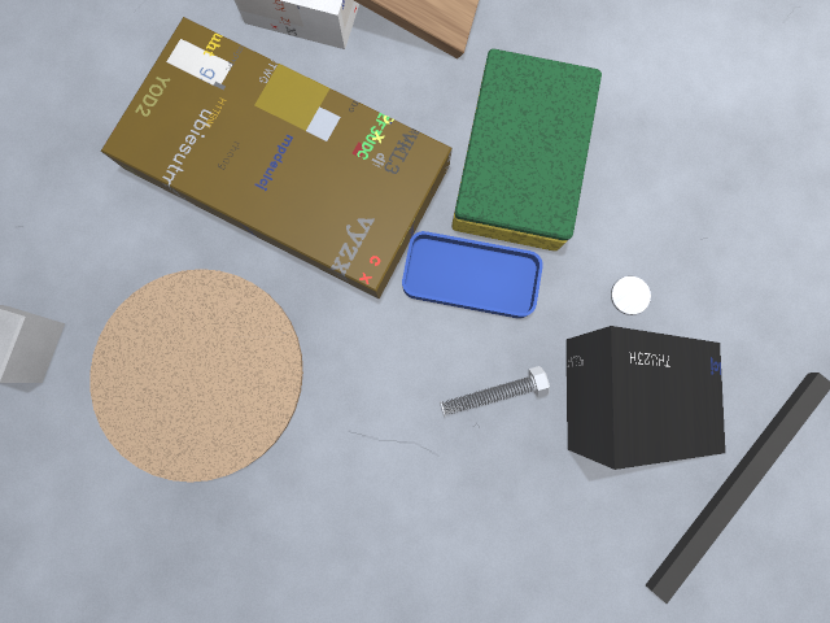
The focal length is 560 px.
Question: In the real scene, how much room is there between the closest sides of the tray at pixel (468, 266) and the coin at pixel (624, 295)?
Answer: roughly 1.5 in

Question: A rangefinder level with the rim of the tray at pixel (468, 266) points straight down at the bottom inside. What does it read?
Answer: roughly 0.3 in

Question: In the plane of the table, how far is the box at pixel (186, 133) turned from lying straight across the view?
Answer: roughly 27 degrees

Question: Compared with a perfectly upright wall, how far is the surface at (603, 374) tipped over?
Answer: roughly 0 degrees

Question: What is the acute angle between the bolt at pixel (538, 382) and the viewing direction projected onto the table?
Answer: roughly 74 degrees

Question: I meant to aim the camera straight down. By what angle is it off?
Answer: roughly 8 degrees

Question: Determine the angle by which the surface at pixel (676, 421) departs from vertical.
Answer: roughly 50 degrees

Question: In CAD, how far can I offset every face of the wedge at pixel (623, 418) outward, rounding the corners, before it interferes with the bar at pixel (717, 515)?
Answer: roughly 0.3 in

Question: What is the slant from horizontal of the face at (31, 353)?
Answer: roughly 90 degrees

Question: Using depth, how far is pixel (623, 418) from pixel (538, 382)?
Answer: roughly 2.1 in

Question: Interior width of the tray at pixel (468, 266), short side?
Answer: roughly 1.2 in

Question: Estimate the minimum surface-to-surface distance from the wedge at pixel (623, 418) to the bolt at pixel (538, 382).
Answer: roughly 0.4 in

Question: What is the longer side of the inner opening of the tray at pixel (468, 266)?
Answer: roughly 2.5 in

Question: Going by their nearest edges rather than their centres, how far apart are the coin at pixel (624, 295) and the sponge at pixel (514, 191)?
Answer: roughly 1.3 in

